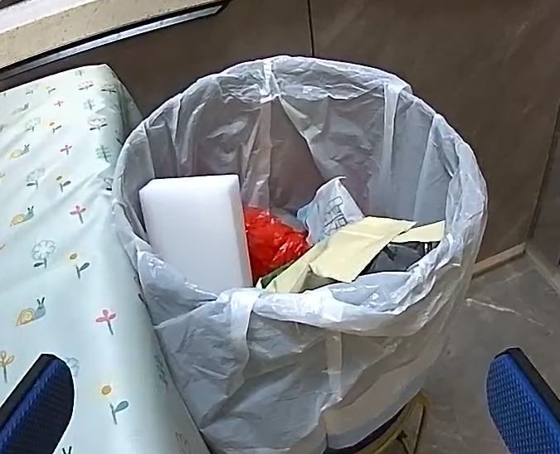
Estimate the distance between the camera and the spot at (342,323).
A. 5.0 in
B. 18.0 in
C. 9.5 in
C

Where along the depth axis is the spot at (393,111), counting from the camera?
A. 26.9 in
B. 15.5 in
B

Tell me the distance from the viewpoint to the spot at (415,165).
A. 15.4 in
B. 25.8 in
A

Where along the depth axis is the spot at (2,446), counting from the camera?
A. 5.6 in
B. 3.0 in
B

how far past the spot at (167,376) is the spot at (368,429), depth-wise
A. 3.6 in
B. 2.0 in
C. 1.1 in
A

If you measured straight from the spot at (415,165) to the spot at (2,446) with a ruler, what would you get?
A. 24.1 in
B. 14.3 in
B

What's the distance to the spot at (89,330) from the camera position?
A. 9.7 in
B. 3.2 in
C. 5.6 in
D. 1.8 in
A

